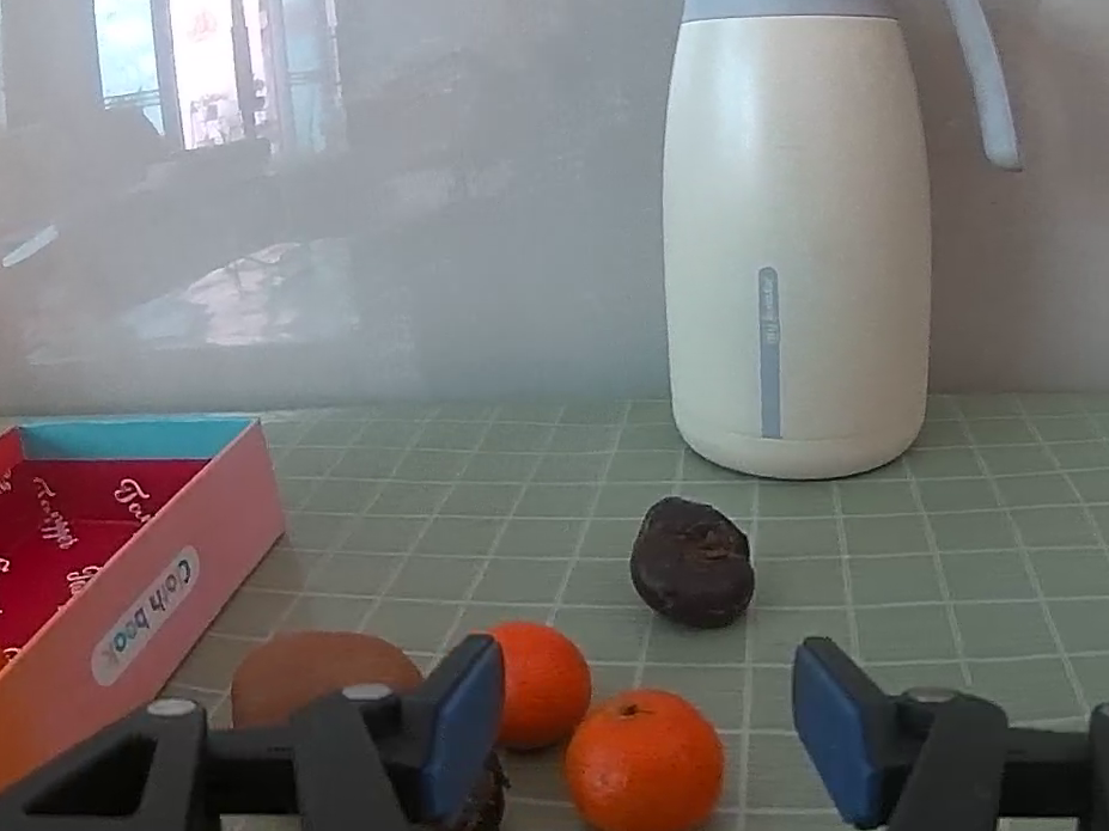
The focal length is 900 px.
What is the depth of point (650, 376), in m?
0.547
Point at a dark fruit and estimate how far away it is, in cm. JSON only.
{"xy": [692, 563], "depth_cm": 31.7}
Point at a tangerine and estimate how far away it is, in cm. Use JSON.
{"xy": [644, 764], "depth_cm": 21.7}
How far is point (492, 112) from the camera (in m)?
0.498
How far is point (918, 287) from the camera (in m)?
0.398
